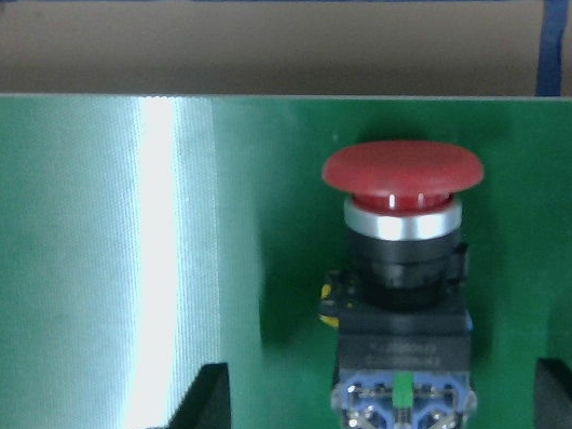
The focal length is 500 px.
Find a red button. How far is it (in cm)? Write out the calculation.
Location: (391, 175)
Edges: (323, 176), (482, 176)
Apparent size = 482 - 323 = 159 px
True size: about 4.2 cm
Depth = focal length * true size / apparent size = 500 * 4.2 / 159 = 13.2 cm
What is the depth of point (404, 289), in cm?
13.0
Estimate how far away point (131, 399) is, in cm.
16.5
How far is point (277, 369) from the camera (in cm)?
16.0
